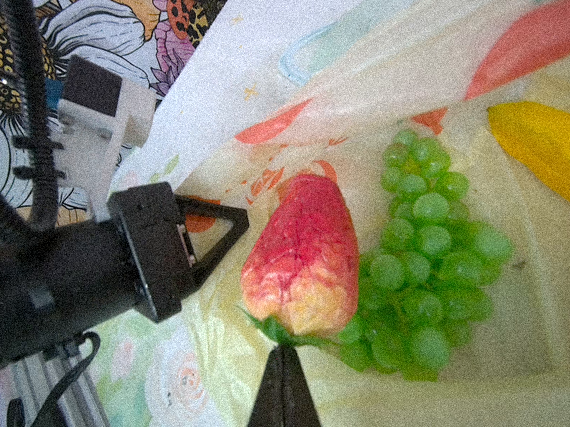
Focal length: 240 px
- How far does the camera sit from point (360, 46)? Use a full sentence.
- The estimated depth of point (360, 46) from the camera is 9.8 centimetres.
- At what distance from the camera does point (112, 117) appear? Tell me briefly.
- Along the camera's viewing axis, point (112, 117) is 14.5 centimetres out.
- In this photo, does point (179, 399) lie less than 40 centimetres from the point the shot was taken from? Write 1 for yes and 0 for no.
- 1
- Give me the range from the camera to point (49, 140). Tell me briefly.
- Along the camera's viewing axis, point (49, 140) is 12.9 centimetres out.
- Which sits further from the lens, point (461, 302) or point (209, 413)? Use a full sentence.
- As for point (209, 413) and point (461, 302), the farther away is point (209, 413).
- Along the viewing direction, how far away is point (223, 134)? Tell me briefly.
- In camera coordinates, point (223, 134) has a depth of 29.9 centimetres.
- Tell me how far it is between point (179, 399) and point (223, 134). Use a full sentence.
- A string stretched from point (179, 399) to point (223, 134) would measure 26.7 centimetres.
